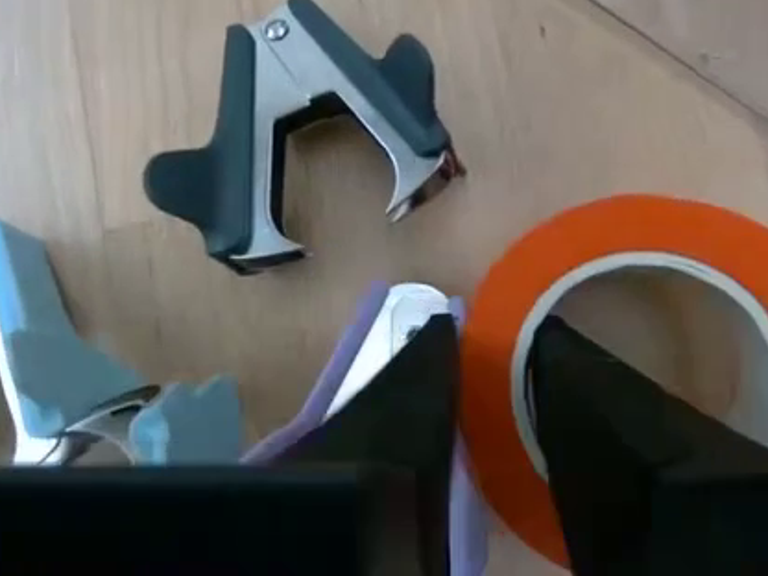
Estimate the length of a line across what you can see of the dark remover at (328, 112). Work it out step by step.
Physical span ≈ 5.3 cm
Opposite edges: (142, 185), (433, 72)
Apparent span = √((433 − 142)² + (185 − 72)²) = 312 px
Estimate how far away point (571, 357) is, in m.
0.088
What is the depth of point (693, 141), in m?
0.124
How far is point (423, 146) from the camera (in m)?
0.103
